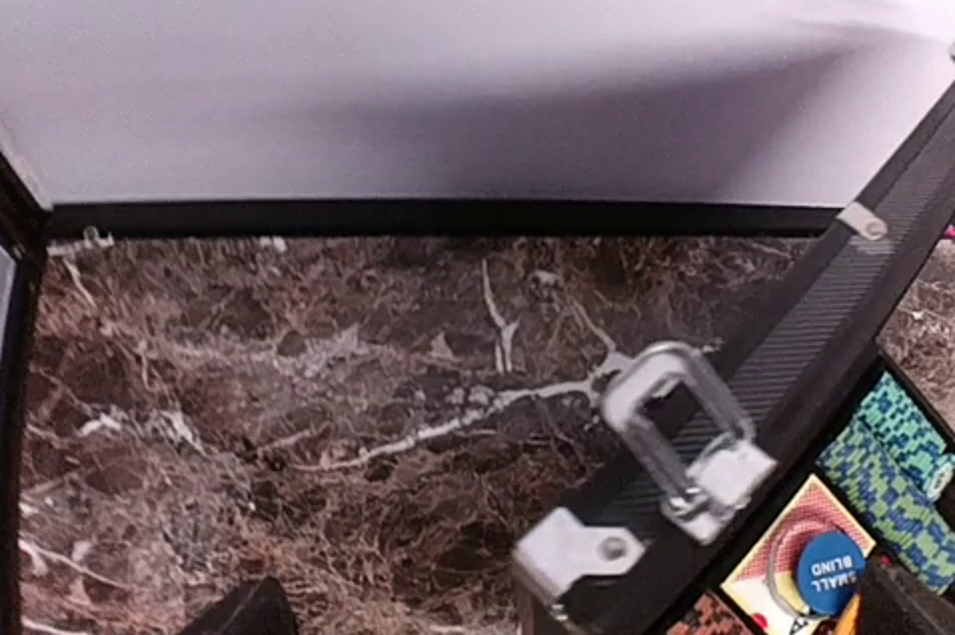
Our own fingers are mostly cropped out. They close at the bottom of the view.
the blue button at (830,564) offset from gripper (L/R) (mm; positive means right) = +150
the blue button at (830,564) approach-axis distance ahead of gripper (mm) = 180
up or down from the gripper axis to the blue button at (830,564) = down
